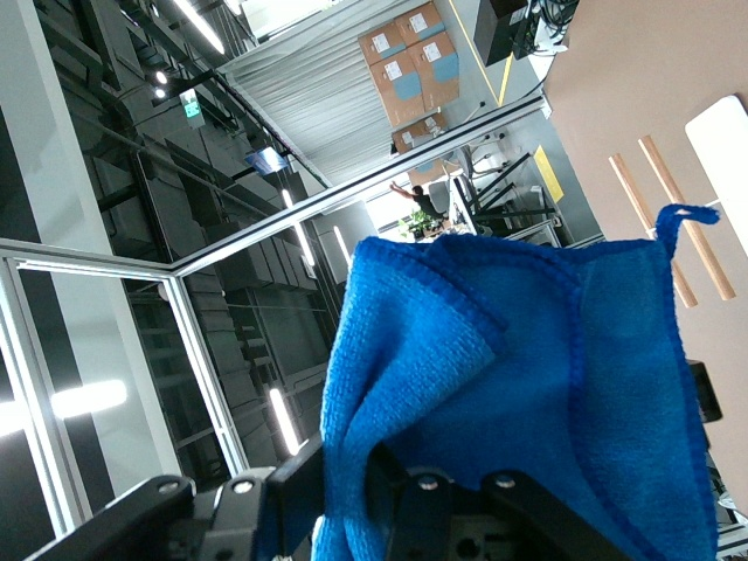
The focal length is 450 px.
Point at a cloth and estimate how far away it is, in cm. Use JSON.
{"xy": [489, 353], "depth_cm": 11.7}
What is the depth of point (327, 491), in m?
0.13
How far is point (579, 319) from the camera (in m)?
0.14
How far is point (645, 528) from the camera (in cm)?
12.8
